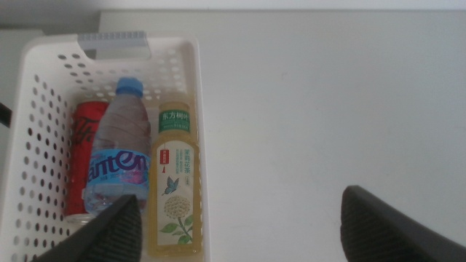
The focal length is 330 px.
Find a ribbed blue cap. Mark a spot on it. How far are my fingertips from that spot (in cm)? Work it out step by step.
Where the fingertips would meet: at (244, 216), depth: about 11.9 cm
Ribbed blue cap: at (129, 84), depth: about 38.5 cm
Ahead = object depth - fingertip depth = 38.5 - 11.9 = 26.6 cm
Right of the fingertips: about -12.4 cm
Down from the fingertips: about -8.4 cm
Straight-line distance = sqrt(ahead^2 + right^2 + down^2) = sqrt(26.6^2 + (-12.4)^2 + (-8.4)^2) = 30.5 cm
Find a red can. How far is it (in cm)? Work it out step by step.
Position in the image: (89, 112)
Edge pixels: (74, 222), (92, 101)
Size in pixels = sqrt((92 - 74)^2 + (222 - 101)^2) = 122 px
Physical size: about 14.6 cm
Depth = focal length * physical size / size in pixels = 330 * 14.6 / 122 = 39.5 cm
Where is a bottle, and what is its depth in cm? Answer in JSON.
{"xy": [120, 156], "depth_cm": 33.3}
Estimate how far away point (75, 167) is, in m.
0.38
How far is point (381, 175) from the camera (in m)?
0.44
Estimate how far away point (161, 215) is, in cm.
33.9
